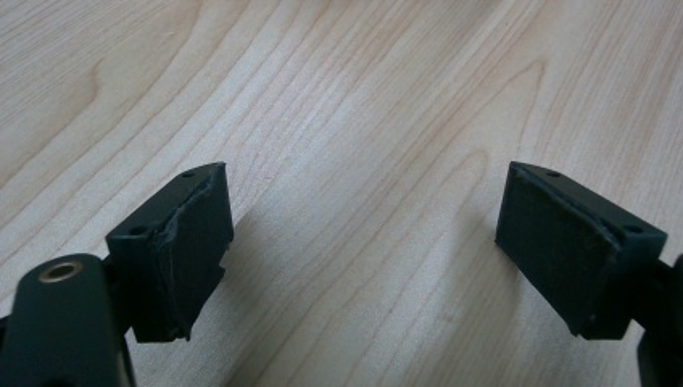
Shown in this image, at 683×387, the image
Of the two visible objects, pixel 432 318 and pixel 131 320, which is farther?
pixel 432 318

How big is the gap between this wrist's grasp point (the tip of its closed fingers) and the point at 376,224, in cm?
1.2

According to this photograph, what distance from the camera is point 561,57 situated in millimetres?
130

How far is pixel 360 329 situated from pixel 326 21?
0.114 metres

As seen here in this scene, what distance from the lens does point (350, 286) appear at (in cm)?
9.5

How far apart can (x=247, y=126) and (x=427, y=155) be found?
0.060m

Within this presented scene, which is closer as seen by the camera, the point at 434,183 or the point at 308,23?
the point at 434,183

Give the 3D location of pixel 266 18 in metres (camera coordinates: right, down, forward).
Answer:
(-0.030, -0.070, 0.138)

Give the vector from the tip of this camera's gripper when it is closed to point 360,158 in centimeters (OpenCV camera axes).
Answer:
(-0.4, -1.3, 0.0)

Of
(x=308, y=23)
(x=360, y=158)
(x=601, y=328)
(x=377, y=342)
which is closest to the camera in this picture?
(x=601, y=328)

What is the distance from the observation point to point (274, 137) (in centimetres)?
11.5

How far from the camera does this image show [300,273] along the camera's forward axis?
0.317 feet

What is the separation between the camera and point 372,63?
12.8 cm

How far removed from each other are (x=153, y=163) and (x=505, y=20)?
0.141 metres

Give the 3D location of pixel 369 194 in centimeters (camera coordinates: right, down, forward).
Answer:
(0.9, 0.0, 10.6)

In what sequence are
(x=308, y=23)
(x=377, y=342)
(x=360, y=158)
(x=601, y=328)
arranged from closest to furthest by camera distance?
(x=601, y=328), (x=377, y=342), (x=360, y=158), (x=308, y=23)

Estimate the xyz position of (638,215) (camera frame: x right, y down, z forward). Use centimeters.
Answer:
(8.9, 0.6, 10.4)

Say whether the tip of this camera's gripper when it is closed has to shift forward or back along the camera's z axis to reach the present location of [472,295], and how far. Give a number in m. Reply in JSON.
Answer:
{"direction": "back", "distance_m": 0.017}

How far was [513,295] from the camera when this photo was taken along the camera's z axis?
94 millimetres

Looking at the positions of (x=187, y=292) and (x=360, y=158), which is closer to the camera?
(x=187, y=292)

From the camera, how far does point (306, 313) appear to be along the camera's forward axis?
0.092m

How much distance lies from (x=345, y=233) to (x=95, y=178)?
8.0cm

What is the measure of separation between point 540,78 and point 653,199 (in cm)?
5.3

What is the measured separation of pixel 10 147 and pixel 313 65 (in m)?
0.104

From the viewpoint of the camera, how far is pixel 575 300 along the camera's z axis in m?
0.063

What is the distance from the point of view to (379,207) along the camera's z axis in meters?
0.105

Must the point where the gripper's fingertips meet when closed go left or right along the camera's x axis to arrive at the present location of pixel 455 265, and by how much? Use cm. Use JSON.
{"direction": "right", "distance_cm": 2.2}
